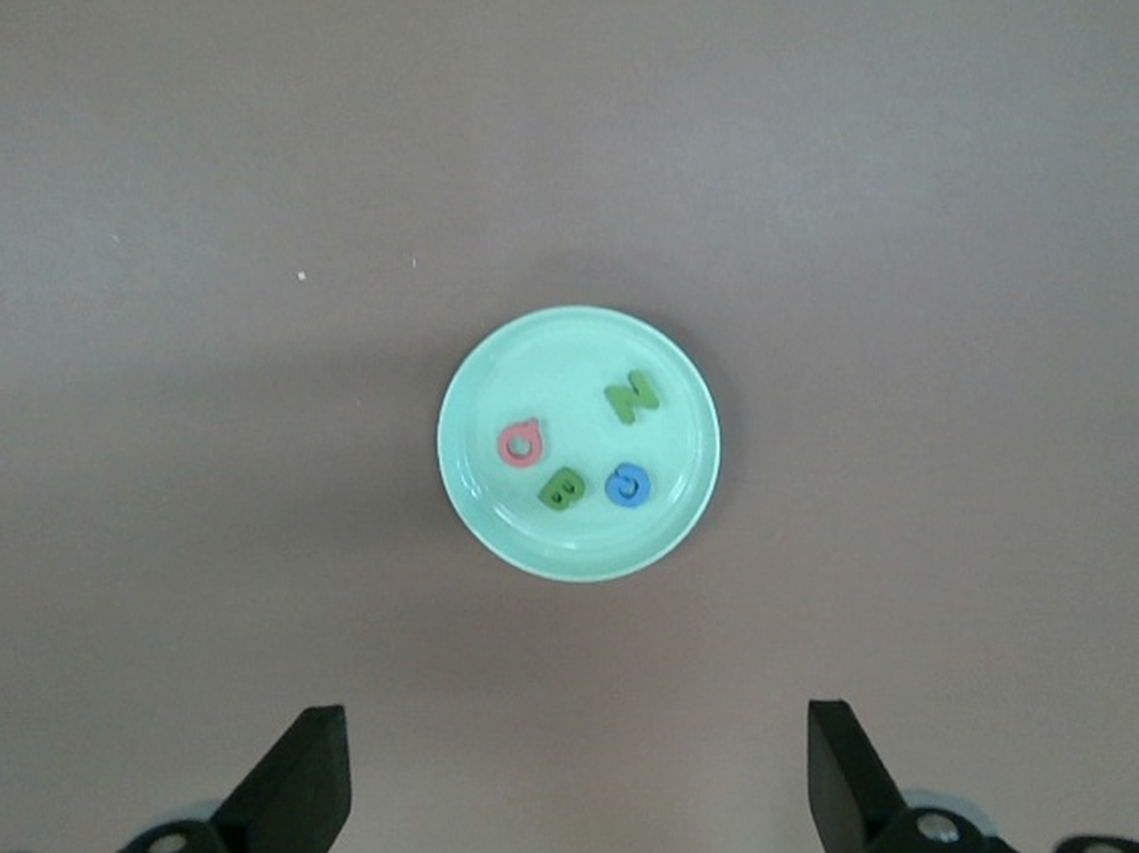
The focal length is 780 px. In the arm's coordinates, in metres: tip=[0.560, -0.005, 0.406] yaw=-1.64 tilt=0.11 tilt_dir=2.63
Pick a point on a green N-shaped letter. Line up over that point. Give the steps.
Green N-shaped letter: pixel (631, 398)
Where the gripper would land: (635, 395)
Error right in the picture ≈ -0.003 m
Error up in the picture ≈ -0.002 m
Picture right, in the arm's axes = (cos(yaw), sin(yaw)) = (cos(-1.64), sin(-1.64)) = (-0.069, -0.998)
Picture up, in the arm's axes = (-sin(yaw), cos(yaw)) = (0.998, -0.069)
Move = error right * picture right + error up * picture up = -0.003 * (-0.069, -0.998) + (-0.002) * (0.998, -0.069) = (-0.002, 0.003) m
Goal = tip + move = (0.560, -0.005) + (-0.002, 0.003) = (0.558, -0.002) m
Distance to move = sqrt((-0.002)^2 + 0.003^2) = 0.004 m
Lined up before moving (within 0.02 m)? 0.004 < 0.02, so yes
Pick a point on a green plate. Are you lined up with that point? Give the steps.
Green plate: pixel (577, 430)
Where the gripper would land: (635, 395)
Error right in the picture ≈ -0.043 m
Error up in the picture ≈ -0.026 m
Picture right, in the arm's axes = (cos(yaw), sin(yaw)) = (cos(-1.64), sin(-1.64)) = (-0.069, -0.998)
Picture up, in the arm's axes = (-sin(yaw), cos(yaw)) = (0.998, -0.069)
Move = error right * picture right + error up * picture up = -0.043 * (-0.069, -0.998) + (-0.026) * (0.998, -0.069) = (-0.023, 0.045) m
Goal = tip + move = (0.560, -0.005) + (-0.023, 0.045) = (0.537, 0.040) m
Distance to move = sqrt((-0.023)^2 + 0.045^2) = 0.051 m
Lined up (within 0.02 m)? 0.051 >= 0.02, so no
